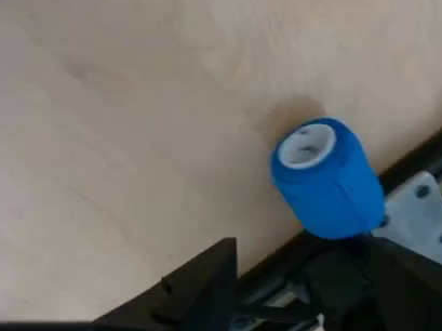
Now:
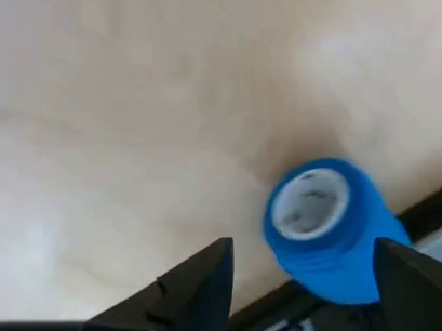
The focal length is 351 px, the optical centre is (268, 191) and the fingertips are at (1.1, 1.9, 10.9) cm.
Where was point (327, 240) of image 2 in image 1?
[320, 167]
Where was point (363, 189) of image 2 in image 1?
[347, 135]
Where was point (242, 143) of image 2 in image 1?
[251, 107]
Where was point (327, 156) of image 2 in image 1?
[318, 117]
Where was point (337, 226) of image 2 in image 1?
[331, 156]
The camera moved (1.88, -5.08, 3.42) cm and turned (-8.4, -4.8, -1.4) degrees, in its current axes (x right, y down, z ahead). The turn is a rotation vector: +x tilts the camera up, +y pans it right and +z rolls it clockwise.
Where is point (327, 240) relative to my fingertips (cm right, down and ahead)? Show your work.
Same point in image 1: (320, 167)
Lens distortion: small
Corrected for the turn = (320, 167) rotated by (8.4, 4.8, 1.4) degrees = (353, 115)
Shift in y = 115 − 240 = -125 px
Pixels from centre = 115 − 191 = -76 px
Depth = (focal length × move down − pixels from centre × move ahead) / shift = (351 × (-5.08) − (-76) × 3.42) / (-125) = (-1783.08 − (-259.92)) / (-125) = -1523.16 / (-125) = 12.2 cm
Right of the camera = (x − centre x) × depth / focal length = (327 − 268) × 12.2 / 351 = 2.1 cm
Down from the camera = (y − centre y) × depth / focal length = (240 − 191) × 12.2 / 351 = 1.7 cm
From the fingertips = (right, down, depth) − fingertips = (2.1, 1.7, 12.2) − (1.1, 1.9, 10.9) = (1.0, -0.2, 1.3) cm
Between the fingers? maybe
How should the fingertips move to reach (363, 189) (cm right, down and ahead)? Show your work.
Same point in image 1: (347, 135)
Lens distortion: small
Corrected for the turn = (347, 135) rotated by (8.4, 4.8, 1.4) degrees = (384, 81)
Shift in y = 81 − 189 = -108 px
Pixels from centre = 81 − 191 = -110 px
Depth = (focal length × move down − pixels from centre × move ahead) / shift = (351 × (-5.08) − (-110) × 3.42) / (-108) = (-1783.08 − (-376.2)) / (-108) = -1406.88 / (-108) = 13.0 cm
Right of the camera = (x − centre x) × depth / focal length = (363 − 268) × 13.0 / 351 = 3.5 cm
Down from the camera = (y − centre y) × depth / focal length = (189 − 191) × 13.0 / 351 = -0.1 cm
From the fingertips = (right, down, depth) − fingertips = (3.5, -0.1, 13.0) − (1.1, 1.9, 10.9) = (2.4, -2.0, 2.1) cm
Between the fingers? no
